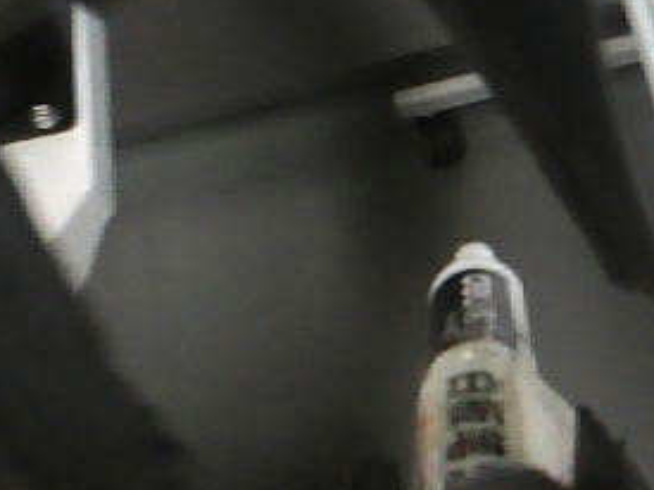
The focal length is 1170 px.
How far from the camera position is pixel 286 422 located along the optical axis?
1.251 meters

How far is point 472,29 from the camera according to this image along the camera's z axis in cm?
14.4

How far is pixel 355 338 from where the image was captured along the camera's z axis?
126.9 centimetres

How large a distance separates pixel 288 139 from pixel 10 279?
125.5 centimetres

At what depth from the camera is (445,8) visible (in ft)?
0.472

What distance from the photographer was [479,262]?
188mm

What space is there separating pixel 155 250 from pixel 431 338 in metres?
1.233

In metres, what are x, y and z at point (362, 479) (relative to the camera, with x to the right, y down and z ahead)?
(0.003, 0.022, 0.112)

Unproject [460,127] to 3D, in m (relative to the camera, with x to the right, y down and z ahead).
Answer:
(0.146, -0.130, 1.283)

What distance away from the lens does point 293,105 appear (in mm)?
1386

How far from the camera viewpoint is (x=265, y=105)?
1.386 metres

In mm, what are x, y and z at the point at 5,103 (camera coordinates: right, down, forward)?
(-120, -54, 464)

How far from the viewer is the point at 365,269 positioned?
51.10 inches

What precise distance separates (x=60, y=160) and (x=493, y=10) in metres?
0.336

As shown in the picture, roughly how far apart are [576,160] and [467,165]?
1151 mm

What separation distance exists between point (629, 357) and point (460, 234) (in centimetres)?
23.4

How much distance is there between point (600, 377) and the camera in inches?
45.70

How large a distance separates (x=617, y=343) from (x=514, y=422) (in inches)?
42.22
